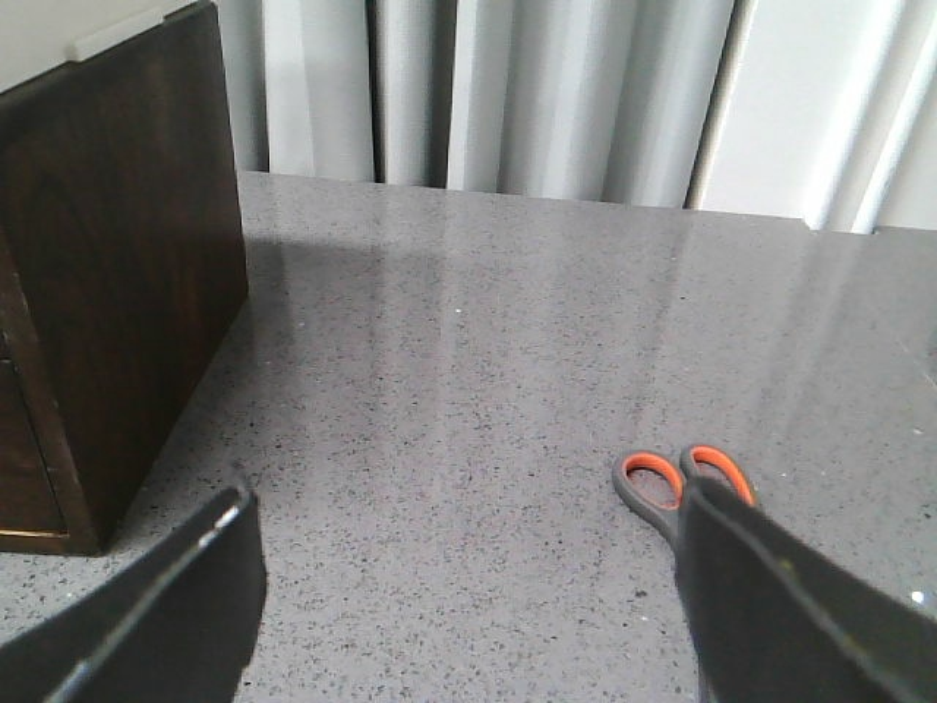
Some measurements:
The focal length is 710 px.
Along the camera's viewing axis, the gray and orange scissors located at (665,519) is 378 millimetres out.
